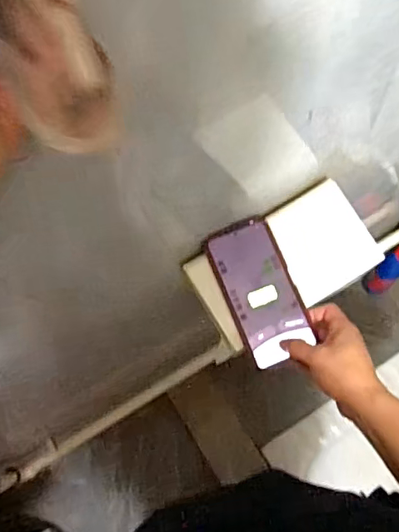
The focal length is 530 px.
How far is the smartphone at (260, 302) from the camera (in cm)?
58.5
